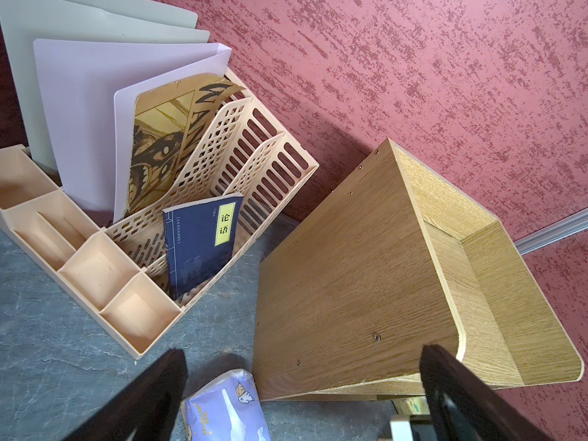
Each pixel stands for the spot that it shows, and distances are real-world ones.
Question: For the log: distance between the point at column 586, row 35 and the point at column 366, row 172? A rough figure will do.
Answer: 428 mm

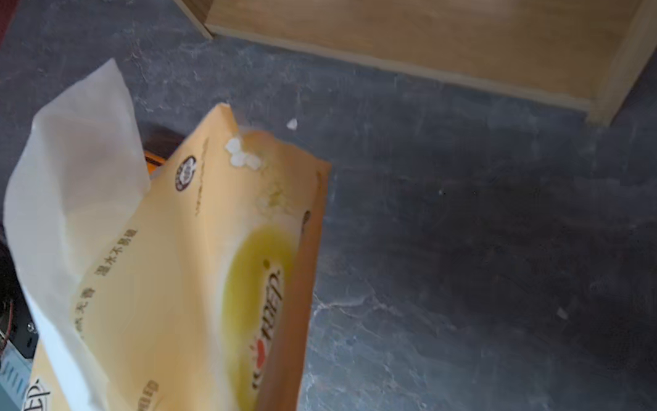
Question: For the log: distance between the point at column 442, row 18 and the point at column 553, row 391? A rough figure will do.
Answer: 226 mm

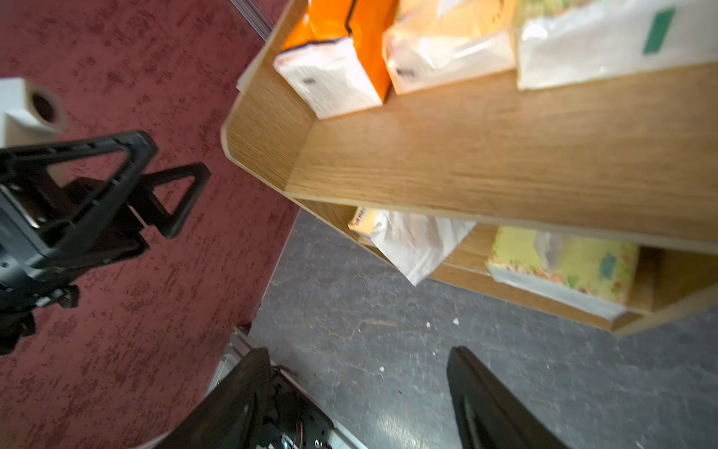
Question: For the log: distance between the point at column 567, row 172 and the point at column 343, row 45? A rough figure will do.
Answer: 173 mm

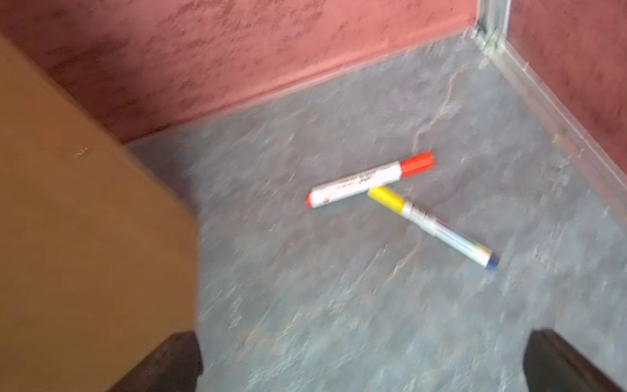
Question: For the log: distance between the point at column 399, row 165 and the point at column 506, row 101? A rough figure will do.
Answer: 157 mm

